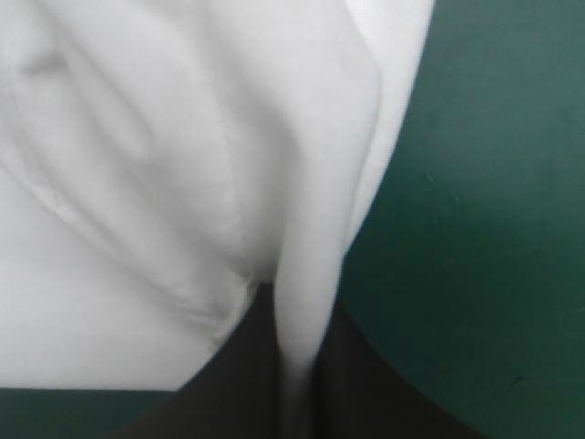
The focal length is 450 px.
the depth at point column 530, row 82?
10.4 centimeters
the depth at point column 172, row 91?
9.6 centimeters
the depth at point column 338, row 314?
10.2 centimeters
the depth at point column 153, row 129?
9.9 centimeters
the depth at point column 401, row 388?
7.5 centimeters
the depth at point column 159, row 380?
14.3 centimeters
